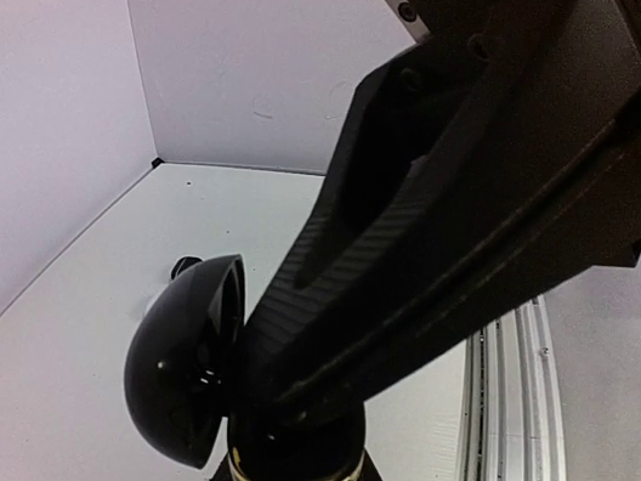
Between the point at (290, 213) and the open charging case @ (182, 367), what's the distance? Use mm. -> 695
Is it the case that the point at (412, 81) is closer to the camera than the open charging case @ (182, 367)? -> no
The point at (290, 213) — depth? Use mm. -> 749
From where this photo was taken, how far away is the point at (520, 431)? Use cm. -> 38.0
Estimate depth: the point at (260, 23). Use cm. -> 73.6
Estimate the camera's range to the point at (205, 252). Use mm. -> 664
